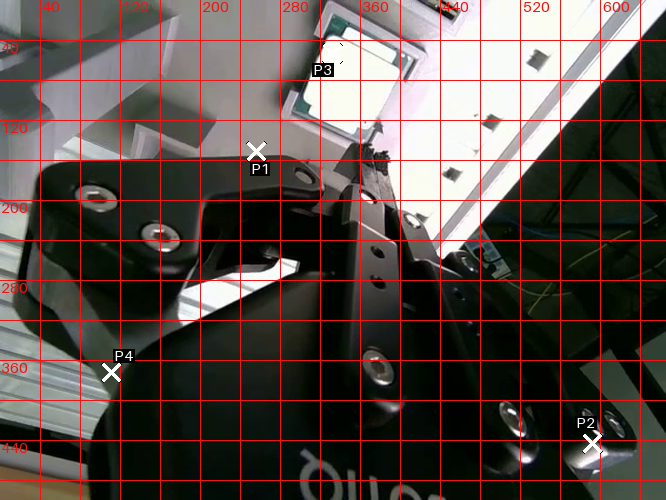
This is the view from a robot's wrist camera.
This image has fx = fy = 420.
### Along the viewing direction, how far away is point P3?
8.2 inches

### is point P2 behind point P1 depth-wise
no

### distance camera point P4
2.7 inches

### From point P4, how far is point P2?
3.8 inches

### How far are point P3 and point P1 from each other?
3.1 inches

